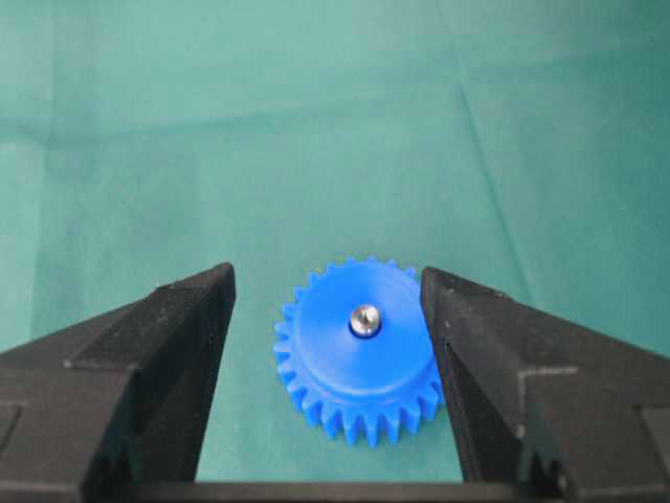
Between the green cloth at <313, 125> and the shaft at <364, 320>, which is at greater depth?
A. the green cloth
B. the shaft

A

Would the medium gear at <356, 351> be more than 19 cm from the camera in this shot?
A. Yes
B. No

A

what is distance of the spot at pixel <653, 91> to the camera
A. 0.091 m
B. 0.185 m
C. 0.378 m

C

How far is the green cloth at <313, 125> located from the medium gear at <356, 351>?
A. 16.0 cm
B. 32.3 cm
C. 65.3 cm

A

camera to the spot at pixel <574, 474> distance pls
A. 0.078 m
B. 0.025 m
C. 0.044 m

A

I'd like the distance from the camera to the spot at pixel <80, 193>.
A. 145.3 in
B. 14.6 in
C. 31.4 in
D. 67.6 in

B

